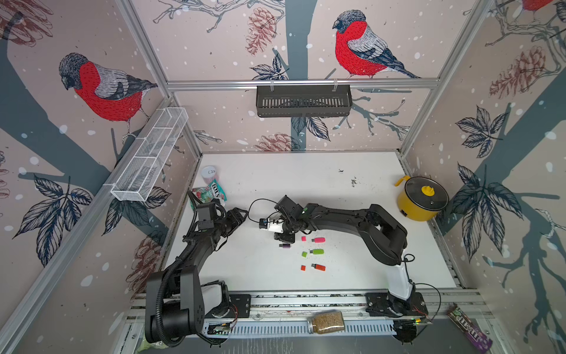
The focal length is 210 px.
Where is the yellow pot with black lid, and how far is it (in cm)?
(421, 198), 92.5 cm
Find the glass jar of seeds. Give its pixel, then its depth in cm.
(326, 322), 67.6 cm
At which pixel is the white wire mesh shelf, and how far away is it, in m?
(149, 153), 0.800 m
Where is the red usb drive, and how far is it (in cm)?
(314, 265), 83.3 cm
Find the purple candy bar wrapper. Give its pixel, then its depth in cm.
(482, 343), 66.8 cm
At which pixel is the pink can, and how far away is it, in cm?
(209, 174), 107.5 cm
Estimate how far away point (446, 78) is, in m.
0.912
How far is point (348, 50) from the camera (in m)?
0.876
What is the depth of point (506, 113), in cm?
63.0
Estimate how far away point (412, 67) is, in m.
0.906
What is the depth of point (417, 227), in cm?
94.4
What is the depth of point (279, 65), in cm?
91.8
